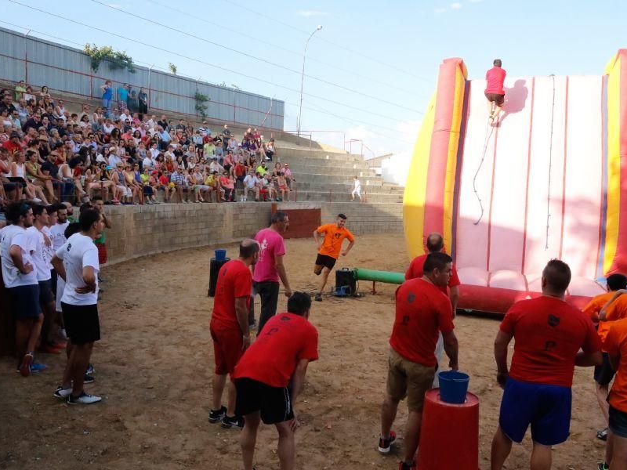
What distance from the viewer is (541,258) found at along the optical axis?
8987 mm

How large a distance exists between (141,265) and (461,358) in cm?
832

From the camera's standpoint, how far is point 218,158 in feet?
66.9

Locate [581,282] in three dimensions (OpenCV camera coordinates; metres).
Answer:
(4.10, 0.72, 8.58)

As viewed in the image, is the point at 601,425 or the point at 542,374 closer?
the point at 542,374

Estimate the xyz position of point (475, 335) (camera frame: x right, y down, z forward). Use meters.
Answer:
(2.30, 1.43, 8.01)

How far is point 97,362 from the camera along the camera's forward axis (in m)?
6.41

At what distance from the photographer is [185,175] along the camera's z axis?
1691cm

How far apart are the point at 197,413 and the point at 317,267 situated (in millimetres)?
5366

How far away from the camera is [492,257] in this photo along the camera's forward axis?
30.2 feet

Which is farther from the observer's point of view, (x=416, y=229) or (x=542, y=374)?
(x=416, y=229)

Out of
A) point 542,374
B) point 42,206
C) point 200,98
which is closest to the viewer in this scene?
point 542,374

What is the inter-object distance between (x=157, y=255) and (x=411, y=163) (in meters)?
7.40

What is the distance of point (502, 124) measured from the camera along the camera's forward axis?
9565 millimetres

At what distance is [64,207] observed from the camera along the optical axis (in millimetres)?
7163

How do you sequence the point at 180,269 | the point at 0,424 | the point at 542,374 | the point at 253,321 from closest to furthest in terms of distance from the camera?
the point at 542,374 → the point at 0,424 → the point at 253,321 → the point at 180,269

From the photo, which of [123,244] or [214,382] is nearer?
[214,382]

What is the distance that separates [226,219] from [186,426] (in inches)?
514

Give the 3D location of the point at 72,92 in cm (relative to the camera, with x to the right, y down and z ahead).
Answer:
(-953, -563, 2257)

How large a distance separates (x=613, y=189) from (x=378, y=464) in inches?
249

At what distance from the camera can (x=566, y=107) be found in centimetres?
936

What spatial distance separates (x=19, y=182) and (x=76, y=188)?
9.65 feet

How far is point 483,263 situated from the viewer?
365 inches
